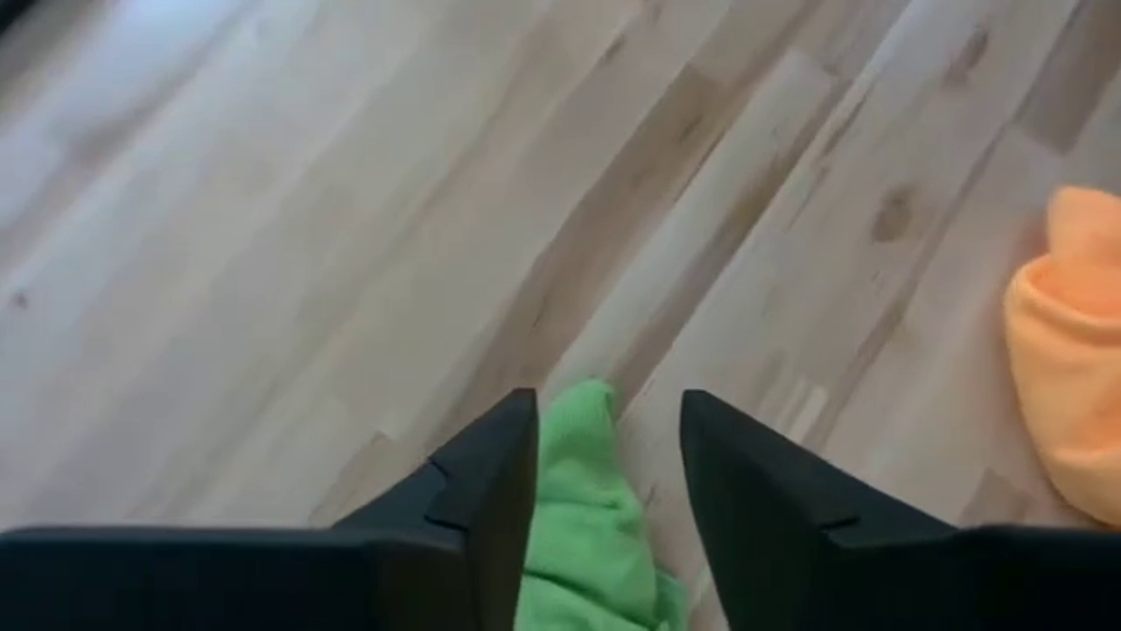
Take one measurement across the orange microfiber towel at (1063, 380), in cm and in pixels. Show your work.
Real span ≈ 16.5 cm
Endpoints: (1063, 190), (1063, 493)
Apparent span = 493 - 190 = 303 px
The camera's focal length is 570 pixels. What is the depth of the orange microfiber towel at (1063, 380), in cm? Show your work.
Depth = focal length · real span / apparent span = 570 · 16.5 / 303 = 31.0 cm
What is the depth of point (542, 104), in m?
0.332
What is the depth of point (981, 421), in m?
0.318
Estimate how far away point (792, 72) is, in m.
0.344
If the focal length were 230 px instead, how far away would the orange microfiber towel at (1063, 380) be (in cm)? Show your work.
Depth = focal length · real span / apparent span = 230 · 16.5 / 303 = 12.5 cm
